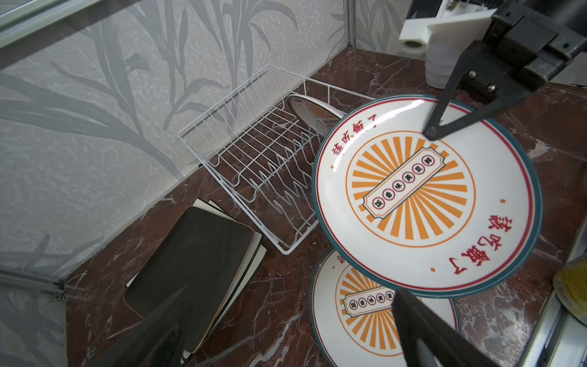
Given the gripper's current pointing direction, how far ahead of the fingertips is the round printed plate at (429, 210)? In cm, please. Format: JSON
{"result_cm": 11.3}
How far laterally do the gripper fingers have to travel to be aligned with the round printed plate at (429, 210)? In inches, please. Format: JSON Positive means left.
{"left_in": -5.6}
